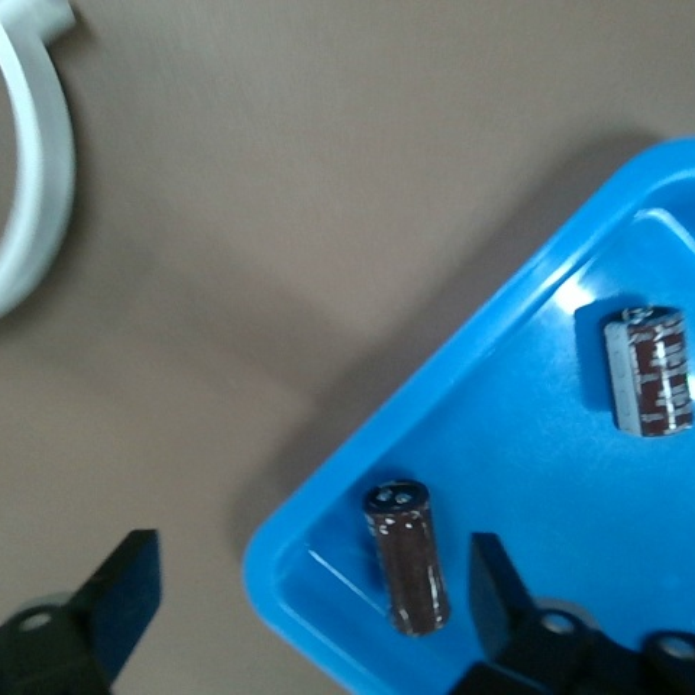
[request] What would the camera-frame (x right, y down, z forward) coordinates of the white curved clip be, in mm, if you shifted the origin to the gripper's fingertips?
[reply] (-109, -179, 36)
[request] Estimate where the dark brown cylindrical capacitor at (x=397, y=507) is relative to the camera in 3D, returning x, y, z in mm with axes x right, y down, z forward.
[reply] (20, 64, 235)
